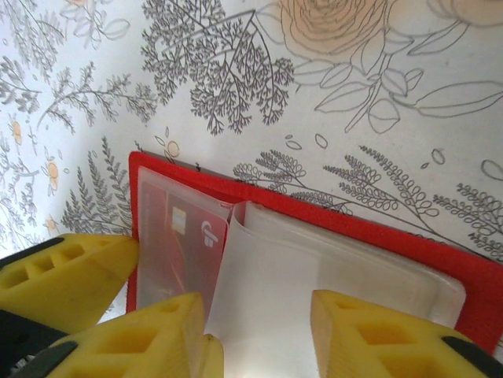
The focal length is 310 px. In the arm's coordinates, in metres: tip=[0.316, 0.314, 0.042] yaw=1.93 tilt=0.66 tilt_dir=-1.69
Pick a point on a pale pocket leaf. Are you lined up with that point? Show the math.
Pale pocket leaf: pixel (267, 268)
Going straight down, the gripper lands at: (296, 274)
Error right in the image ~ -0.012 m
Error up in the image ~ 0.000 m
Image right, in the arm's axes = (cos(yaw), sin(yaw)) = (cos(1.93), sin(1.93)) = (-0.352, 0.936)
Image up, in the arm's axes = (-sin(yaw), cos(yaw)) = (-0.936, -0.352)
Move = error right * image right + error up * image up = -0.012 * (-0.352, 0.936) + 0.000 * (-0.936, -0.352) = (0.004, -0.011) m
New position = tip + move = (0.316, 0.314) + (0.004, -0.011) = (0.320, 0.303) m
Length of the move = sqrt(0.004**2 + (-0.011)**2) = 0.012 m
Lined up (within 0.02 m)? 0.012 < 0.02, so yes
